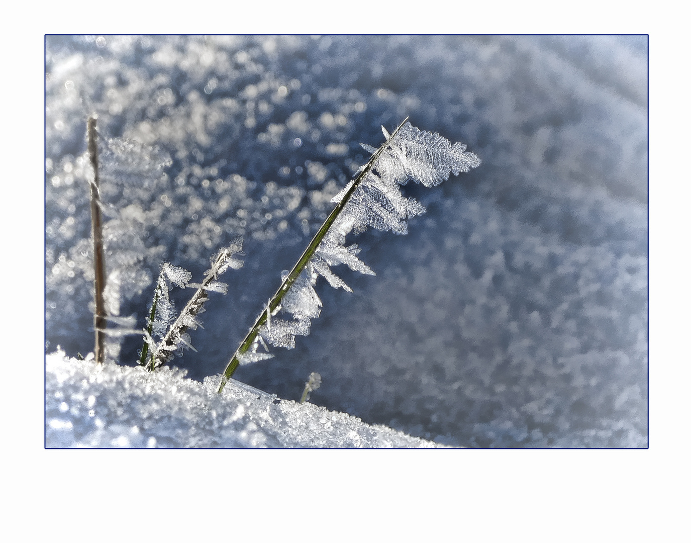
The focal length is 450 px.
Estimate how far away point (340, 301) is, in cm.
9.0
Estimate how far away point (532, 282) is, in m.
0.092
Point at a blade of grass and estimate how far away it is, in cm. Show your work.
Position in the image: (301, 264)
Edge pixels: (218, 391), (407, 117)
Size in the image = √((407 - 218)² + (391 - 117)²) = 333 px
Real size ≈ 6.0 cm
Depth = focal length × real size / size in the image = 450 × 6.0 / 333 = 8.1 cm
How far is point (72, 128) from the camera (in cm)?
8.3
